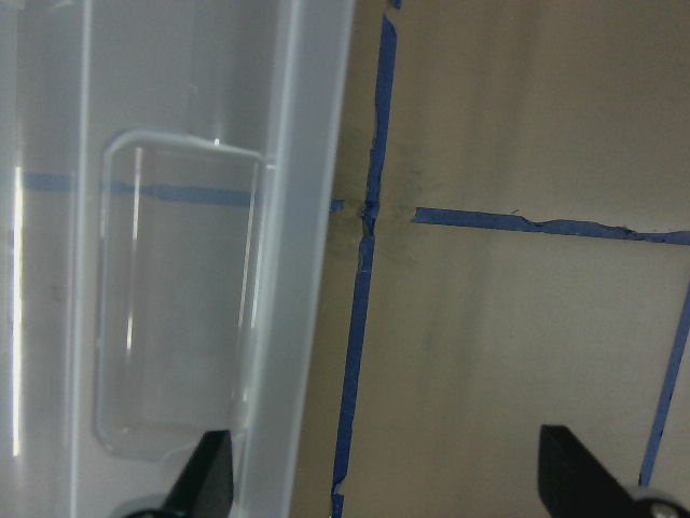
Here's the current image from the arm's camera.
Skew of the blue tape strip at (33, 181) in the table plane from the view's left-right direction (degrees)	7°
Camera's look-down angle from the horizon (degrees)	76°
